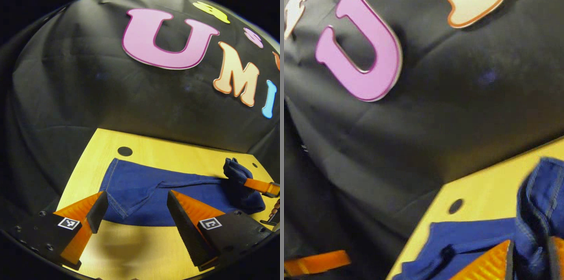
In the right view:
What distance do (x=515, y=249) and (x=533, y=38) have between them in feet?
1.133

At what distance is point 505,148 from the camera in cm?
44.1

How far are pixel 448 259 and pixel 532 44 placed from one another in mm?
429

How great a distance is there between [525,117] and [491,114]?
68mm

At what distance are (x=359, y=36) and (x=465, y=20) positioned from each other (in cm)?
27.1

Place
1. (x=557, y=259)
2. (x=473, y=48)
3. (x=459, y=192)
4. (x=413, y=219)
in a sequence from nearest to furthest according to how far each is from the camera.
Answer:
1. (x=557, y=259)
2. (x=473, y=48)
3. (x=459, y=192)
4. (x=413, y=219)

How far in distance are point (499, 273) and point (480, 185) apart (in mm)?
390

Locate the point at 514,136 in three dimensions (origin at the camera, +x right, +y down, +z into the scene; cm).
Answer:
(18.2, -0.8, 41.4)

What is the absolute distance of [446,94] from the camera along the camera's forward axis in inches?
17.00

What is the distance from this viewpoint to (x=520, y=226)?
132mm

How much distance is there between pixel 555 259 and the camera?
8.8 centimetres

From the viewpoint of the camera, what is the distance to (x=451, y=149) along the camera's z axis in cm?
51.5

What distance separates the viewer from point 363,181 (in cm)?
75.3

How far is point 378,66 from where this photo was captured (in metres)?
0.469

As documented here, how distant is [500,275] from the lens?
3.41 inches

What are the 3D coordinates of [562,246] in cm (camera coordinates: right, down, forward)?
(7.8, 7.9, 10.1)

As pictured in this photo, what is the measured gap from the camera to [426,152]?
0.564 m

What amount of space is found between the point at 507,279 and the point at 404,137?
496mm

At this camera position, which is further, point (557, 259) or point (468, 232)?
point (468, 232)

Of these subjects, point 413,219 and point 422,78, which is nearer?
point 422,78

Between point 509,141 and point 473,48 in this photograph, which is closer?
point 473,48

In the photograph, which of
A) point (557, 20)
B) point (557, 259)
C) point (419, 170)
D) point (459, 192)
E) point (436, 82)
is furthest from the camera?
point (419, 170)

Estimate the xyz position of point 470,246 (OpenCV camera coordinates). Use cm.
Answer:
(5.3, 18.0, 28.9)
